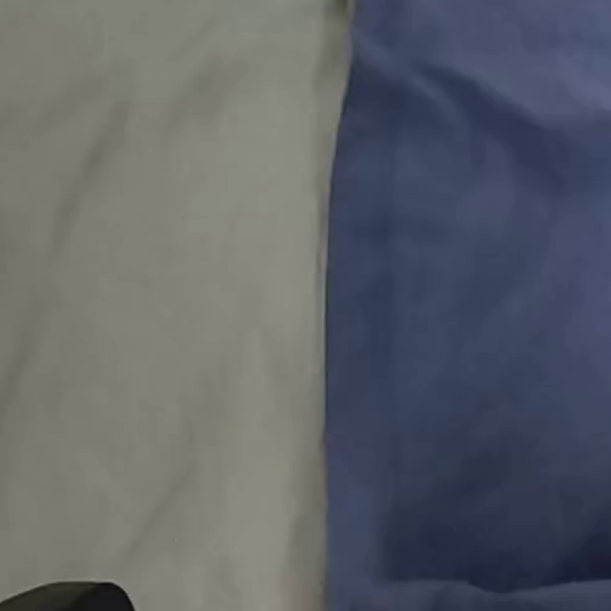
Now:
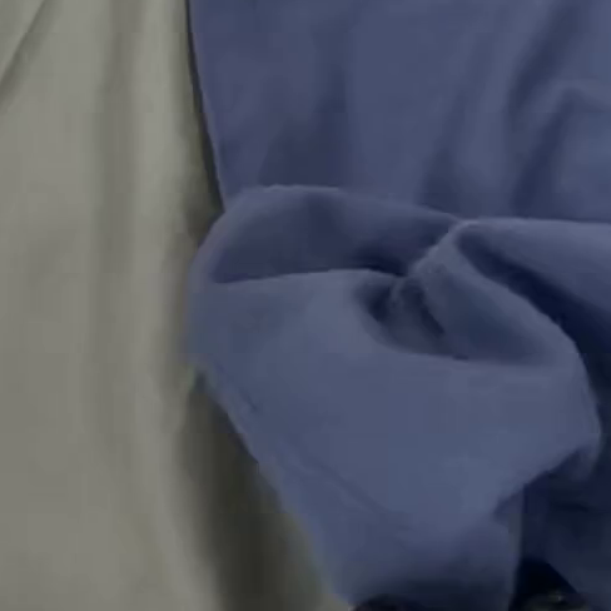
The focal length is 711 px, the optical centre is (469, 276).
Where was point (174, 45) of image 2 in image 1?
out of view
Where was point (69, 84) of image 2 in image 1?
out of view
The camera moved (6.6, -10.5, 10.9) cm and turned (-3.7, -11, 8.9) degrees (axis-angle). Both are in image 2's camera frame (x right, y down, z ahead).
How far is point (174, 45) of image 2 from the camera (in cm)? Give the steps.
In image 1: out of view, so can't triangulate
Estimated depth: about 18.4 cm
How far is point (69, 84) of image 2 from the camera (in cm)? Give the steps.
In image 1: out of view, so can't triangulate
Estimated depth: about 17.8 cm
